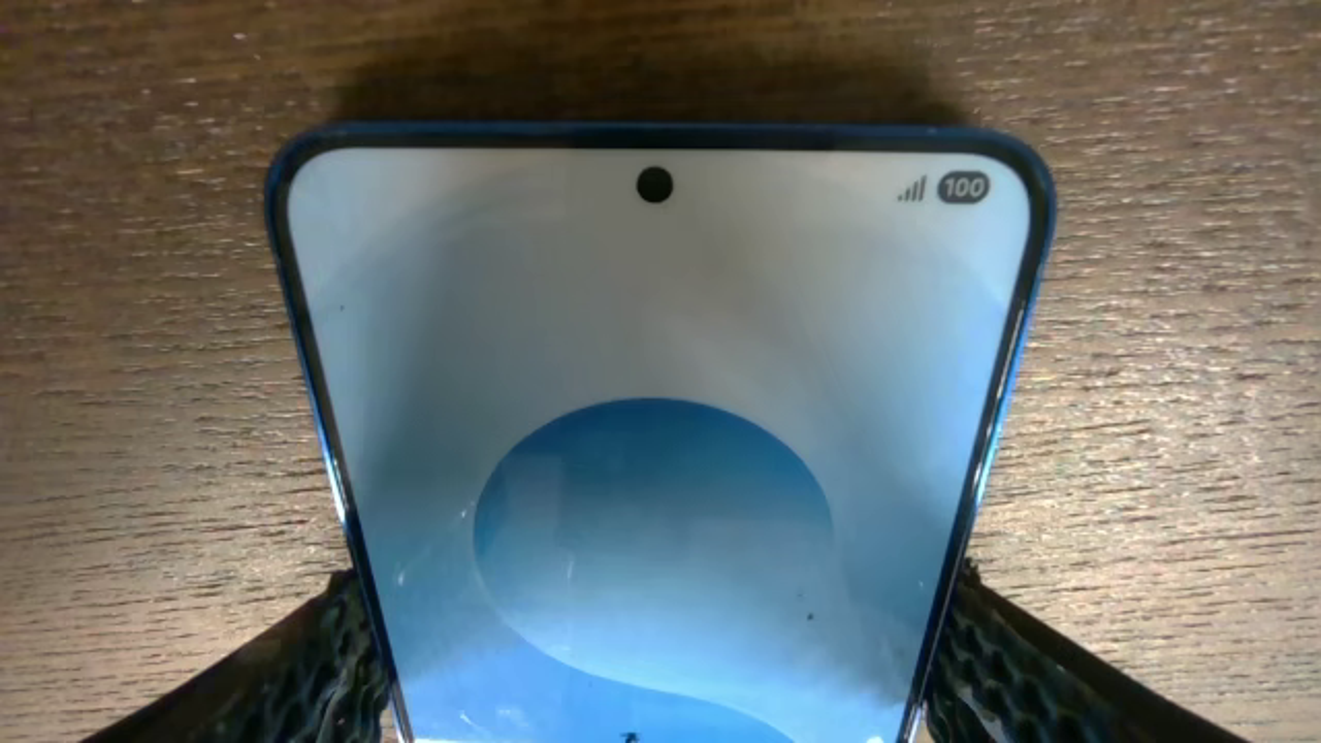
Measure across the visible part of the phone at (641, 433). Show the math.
Physical size ≈ 7.1 cm
Opposite edges: (320, 433), (997, 433)
Size in the image = 997 - 320 = 677 px
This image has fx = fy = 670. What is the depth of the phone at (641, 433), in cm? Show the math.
Distance = focal length · physical size / size in the image = 670 · 7.1 / 677 = 7.0 cm
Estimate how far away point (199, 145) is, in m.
0.068
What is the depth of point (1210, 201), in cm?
7.1
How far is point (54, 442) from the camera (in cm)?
8.4
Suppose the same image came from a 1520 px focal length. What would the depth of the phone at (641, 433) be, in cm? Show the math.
Distance = focal length · physical size / size in the image = 1520 · 7.1 / 677 = 15.9 cm
